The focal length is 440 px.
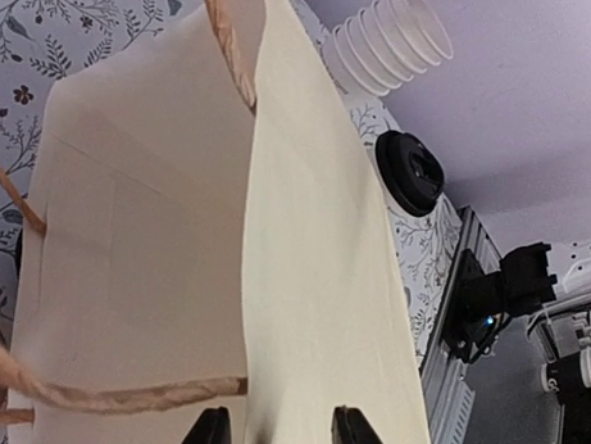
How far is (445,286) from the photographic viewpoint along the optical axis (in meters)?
0.609

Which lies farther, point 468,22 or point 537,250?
point 468,22

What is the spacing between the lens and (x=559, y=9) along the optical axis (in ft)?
1.720

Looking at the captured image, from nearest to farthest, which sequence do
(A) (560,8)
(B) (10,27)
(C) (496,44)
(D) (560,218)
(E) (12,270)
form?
1. (E) (12,270)
2. (B) (10,27)
3. (A) (560,8)
4. (C) (496,44)
5. (D) (560,218)

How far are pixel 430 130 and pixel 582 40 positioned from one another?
308mm

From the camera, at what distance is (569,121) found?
616 millimetres

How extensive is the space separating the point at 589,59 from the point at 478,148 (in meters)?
0.249

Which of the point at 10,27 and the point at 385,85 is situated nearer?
the point at 10,27

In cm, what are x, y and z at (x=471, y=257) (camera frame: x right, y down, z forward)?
(29.0, 6.0, 68.3)

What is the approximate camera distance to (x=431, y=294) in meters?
0.572

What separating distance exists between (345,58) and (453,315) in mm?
380

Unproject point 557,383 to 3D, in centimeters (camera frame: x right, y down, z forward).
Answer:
(54.3, 33.7, 75.7)

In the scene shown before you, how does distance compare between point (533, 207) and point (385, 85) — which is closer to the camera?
point (385, 85)

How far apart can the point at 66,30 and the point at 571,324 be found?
3.716 ft

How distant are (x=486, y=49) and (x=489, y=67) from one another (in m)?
0.030

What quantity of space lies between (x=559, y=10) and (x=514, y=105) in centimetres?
17.7

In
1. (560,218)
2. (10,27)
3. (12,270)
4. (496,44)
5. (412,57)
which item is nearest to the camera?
(12,270)

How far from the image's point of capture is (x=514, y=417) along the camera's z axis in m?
0.640

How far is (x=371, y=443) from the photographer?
0.077m

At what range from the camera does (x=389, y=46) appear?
37.7 cm

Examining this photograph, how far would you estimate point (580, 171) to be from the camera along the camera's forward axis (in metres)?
0.653

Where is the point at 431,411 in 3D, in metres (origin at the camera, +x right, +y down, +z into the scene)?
(0.167, 0.232, 0.485)

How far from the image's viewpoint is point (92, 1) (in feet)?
1.155
